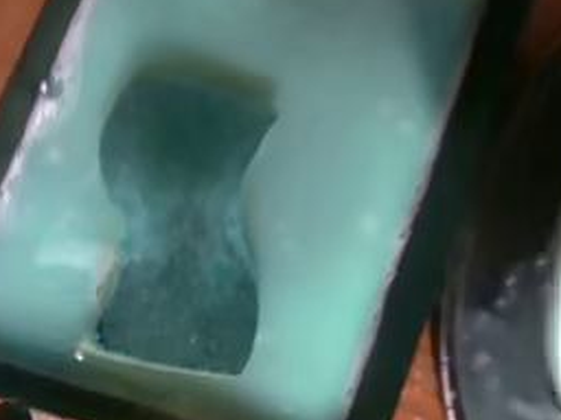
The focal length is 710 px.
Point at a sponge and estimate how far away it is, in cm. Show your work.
Position in the image: (180, 224)
Opposite edges: (166, 364), (191, 80)
Size in the image = √((191 − 166)² + (364 − 80)²) = 285 px
Real size ≈ 12.0 cm
Depth = focal length × real size / size in the image = 710 × 12.0 / 285 = 29.9 cm
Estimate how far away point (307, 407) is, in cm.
31.6
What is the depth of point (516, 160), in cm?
35.4
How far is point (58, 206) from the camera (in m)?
0.290
